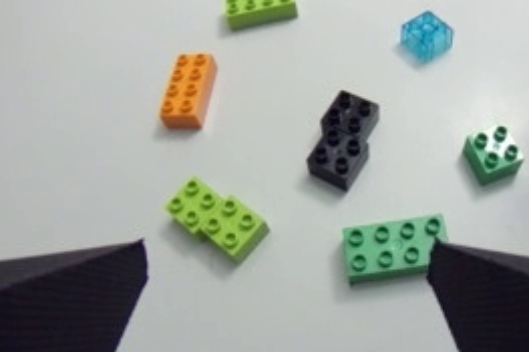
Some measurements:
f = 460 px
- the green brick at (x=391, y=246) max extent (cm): 5.6
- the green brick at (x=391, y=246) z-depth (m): 0.263
